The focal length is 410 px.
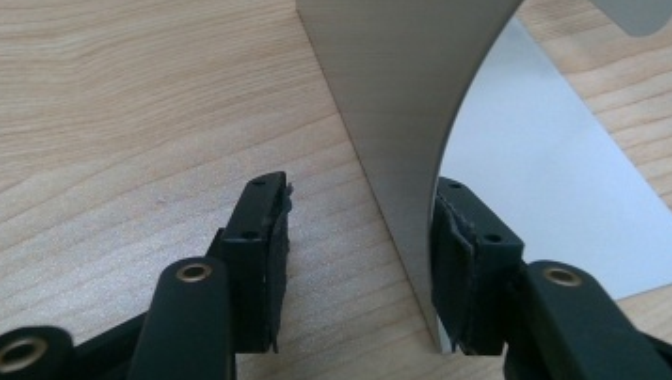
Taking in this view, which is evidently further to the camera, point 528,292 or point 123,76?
point 123,76

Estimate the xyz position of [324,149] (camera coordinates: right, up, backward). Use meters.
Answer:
(-0.004, 0.013, -0.129)

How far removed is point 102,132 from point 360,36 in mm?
87

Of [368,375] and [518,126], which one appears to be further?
[518,126]

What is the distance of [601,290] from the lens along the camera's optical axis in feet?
0.210

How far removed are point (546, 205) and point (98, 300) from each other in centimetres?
12.8

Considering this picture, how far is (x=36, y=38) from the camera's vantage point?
143 millimetres

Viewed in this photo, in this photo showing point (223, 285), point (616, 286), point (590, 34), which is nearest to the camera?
point (223, 285)

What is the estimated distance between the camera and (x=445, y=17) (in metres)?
0.062

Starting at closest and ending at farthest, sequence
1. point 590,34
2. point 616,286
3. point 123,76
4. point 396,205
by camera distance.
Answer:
point 396,205, point 616,286, point 123,76, point 590,34

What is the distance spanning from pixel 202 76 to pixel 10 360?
11.0 centimetres

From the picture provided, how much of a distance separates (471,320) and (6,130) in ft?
0.466

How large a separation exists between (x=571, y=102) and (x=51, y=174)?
17.4 centimetres

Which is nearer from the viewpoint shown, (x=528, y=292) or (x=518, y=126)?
(x=528, y=292)

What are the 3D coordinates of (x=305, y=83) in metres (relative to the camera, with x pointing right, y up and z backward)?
(-0.011, 0.038, -0.143)

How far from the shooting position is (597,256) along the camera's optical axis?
0.394 feet

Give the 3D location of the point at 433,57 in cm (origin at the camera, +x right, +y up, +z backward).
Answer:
(1.6, 2.2, -6.7)

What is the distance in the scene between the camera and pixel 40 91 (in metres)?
0.130

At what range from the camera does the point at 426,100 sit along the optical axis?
71mm

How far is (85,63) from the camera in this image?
138mm

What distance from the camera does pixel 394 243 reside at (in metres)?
0.116

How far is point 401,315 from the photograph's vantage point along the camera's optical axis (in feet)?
0.346

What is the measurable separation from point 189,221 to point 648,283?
12.8 cm
